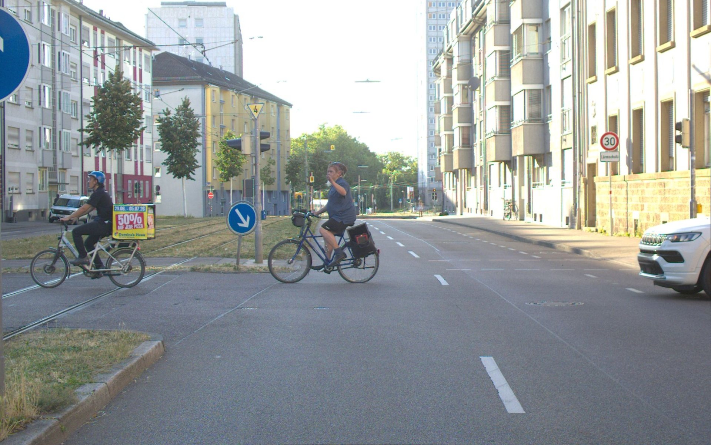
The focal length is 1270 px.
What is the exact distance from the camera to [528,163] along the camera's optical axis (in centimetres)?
6133

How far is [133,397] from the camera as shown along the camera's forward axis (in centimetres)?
940

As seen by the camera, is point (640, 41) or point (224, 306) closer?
point (224, 306)

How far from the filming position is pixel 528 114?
182ft

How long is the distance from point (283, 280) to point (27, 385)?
13.0 m

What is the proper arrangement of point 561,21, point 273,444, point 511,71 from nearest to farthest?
point 273,444
point 561,21
point 511,71

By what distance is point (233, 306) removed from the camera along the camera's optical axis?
16.7m

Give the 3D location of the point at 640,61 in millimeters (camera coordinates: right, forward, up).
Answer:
(8703, 38441, 4696)

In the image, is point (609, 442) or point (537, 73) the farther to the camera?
point (537, 73)

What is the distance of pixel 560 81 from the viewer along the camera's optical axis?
5206 cm

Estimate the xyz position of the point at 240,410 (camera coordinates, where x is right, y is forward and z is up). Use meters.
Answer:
(-0.78, 8.84, -1.33)

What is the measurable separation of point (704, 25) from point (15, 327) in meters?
22.9

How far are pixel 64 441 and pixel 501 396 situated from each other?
139 inches

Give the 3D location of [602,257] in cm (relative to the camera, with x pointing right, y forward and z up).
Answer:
(603, 3069, -95)

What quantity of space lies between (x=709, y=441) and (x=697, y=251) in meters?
10.0

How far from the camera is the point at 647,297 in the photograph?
60.8 ft

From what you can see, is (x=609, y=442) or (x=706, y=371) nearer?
(x=609, y=442)

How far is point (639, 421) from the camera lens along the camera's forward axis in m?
8.68

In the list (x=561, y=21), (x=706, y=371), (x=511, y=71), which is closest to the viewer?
(x=706, y=371)

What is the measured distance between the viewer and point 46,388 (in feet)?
26.4

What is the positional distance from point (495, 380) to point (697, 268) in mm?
8047

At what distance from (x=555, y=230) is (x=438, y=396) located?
36727 millimetres

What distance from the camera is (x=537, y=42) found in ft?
176
